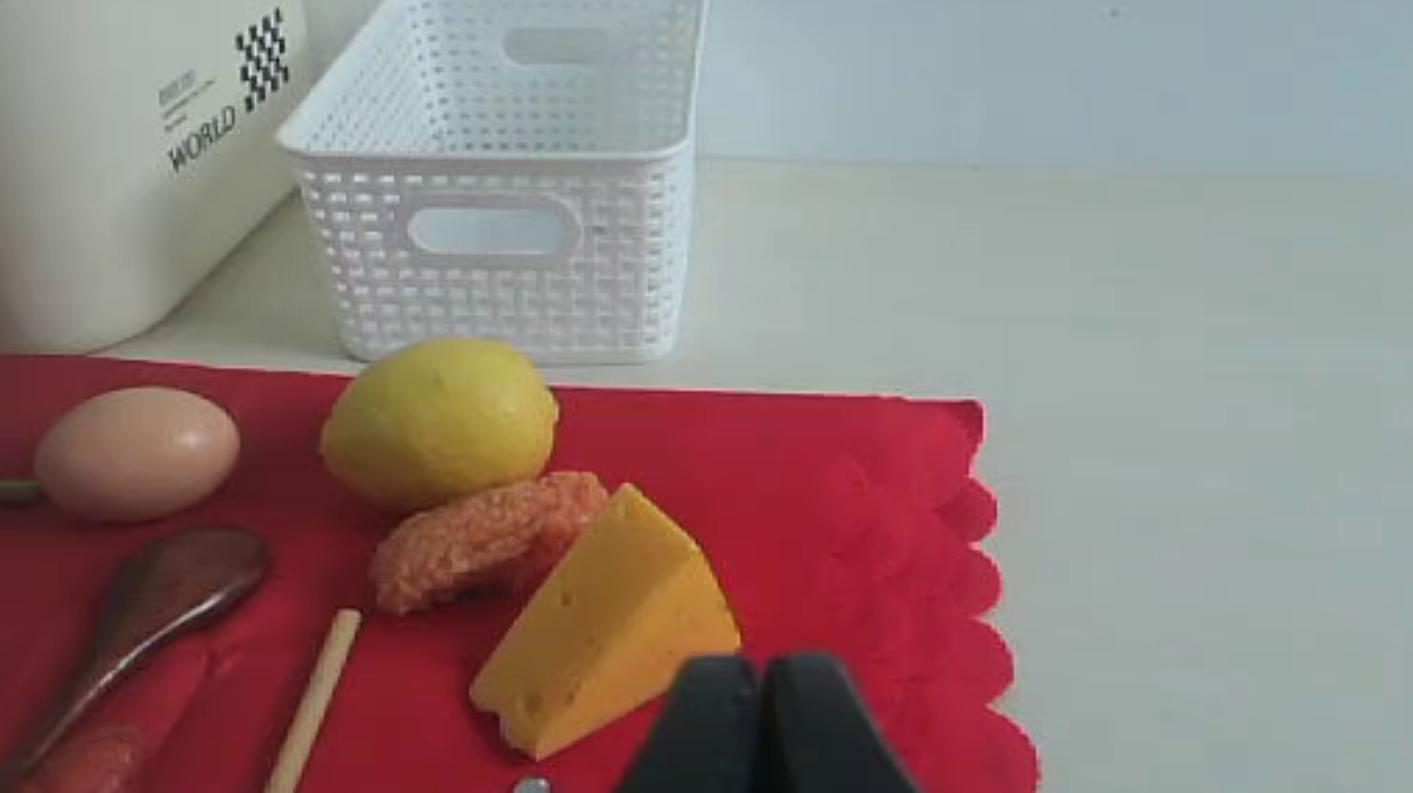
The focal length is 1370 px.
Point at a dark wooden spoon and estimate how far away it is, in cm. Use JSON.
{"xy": [188, 579], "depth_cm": 39.5}
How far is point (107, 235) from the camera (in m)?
0.511
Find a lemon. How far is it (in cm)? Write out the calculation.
Position in the image: (450, 420)
Edge pixels: (321, 454), (547, 388)
Apparent size = sqrt((547 - 321)^2 + (454 - 388)^2) = 235 px
Physical size ≈ 7.2 cm
Depth = focal length * physical size / apparent size = 1370 * 7.2 / 235 = 42.0 cm
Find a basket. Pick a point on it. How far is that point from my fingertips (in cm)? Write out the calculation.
Where the fingertips would meet: pixel (769, 758), depth ≈ 12.0 cm
Basket: pixel (437, 224), depth ≈ 49.5 cm
Forward = object depth - fingertip depth = 49.5 - 12.0 = 37.5 cm
Right of the fingertips ≈ -11.4 cm
Down from the fingertips ≈ -8.6 cm
Distance = sqrt(forward^2 + right^2 + down^2) = sqrt(37.5^2 + (-11.4)^2 + (-8.6)^2) = 40.1 cm
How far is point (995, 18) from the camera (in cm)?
64.5
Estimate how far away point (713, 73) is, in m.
0.676
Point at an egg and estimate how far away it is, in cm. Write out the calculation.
Position in the image: (138, 453)
Edge pixels: (136, 386), (136, 520)
Apparent size = 520 - 386 = 134 px
Physical size ≈ 4.2 cm
Depth = focal length * physical size / apparent size = 1370 * 4.2 / 134 = 42.9 cm
